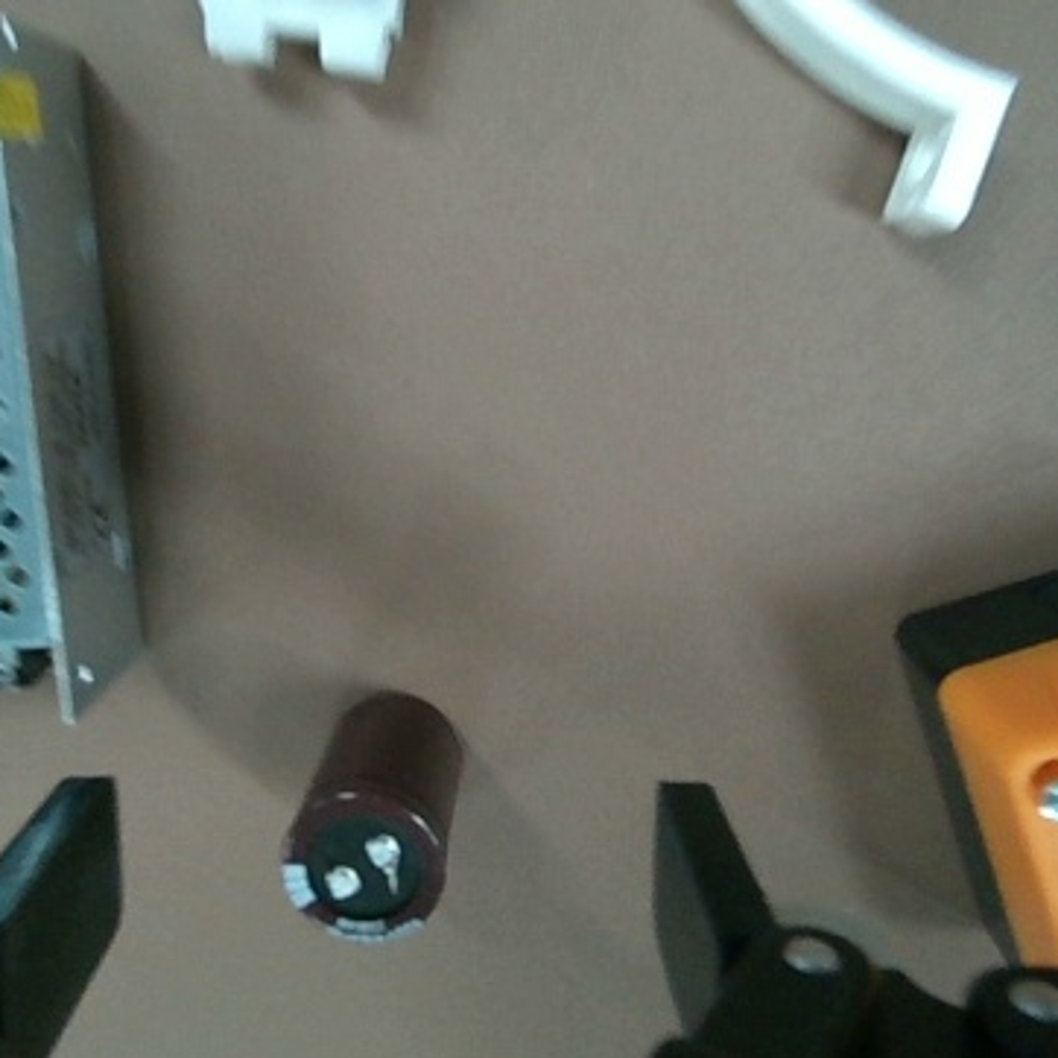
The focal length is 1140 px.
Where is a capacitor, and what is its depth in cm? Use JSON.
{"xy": [375, 811], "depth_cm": 19.6}
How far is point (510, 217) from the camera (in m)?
0.222
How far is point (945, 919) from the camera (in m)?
0.239
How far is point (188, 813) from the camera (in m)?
0.250
